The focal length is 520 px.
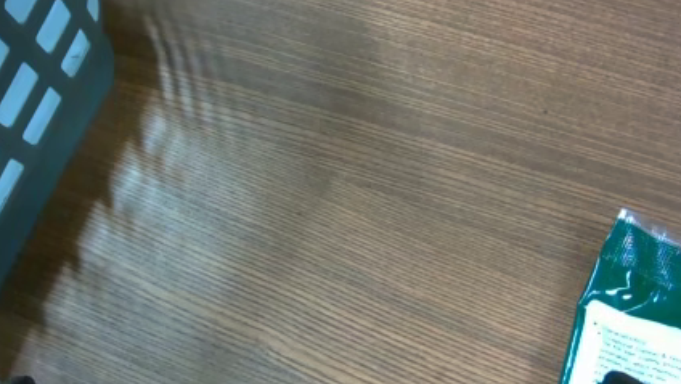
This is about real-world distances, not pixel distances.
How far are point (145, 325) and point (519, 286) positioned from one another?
18.8cm

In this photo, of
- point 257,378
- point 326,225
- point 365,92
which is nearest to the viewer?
point 257,378

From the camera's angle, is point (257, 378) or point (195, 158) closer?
point (257, 378)

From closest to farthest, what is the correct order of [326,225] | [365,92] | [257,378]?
[257,378], [326,225], [365,92]

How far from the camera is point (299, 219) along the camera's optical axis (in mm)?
271

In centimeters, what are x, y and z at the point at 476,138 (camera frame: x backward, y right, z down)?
(-28.0, 7.1, -2.8)

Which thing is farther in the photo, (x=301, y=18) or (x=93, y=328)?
(x=301, y=18)

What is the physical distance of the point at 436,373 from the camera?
0.246 m

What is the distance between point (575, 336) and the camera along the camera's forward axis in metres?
0.240

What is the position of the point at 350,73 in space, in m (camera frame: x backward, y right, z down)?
(-0.294, 0.005, -0.066)

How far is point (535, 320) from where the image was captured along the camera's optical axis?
251 mm

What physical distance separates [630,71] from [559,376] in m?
0.167

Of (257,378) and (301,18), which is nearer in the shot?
(257,378)

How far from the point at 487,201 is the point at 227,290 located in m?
0.140

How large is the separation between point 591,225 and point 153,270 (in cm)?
22.4

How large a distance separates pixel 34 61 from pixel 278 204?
128 mm

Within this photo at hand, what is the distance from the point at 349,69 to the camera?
29.5 cm

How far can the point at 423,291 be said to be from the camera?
25.7 centimetres

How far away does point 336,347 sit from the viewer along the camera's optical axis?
0.251 m

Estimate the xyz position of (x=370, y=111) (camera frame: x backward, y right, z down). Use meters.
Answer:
(-0.287, 0.016, -0.043)

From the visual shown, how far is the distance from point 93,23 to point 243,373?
7.31 inches

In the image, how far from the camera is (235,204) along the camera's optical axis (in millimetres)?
274

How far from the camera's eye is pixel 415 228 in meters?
0.267
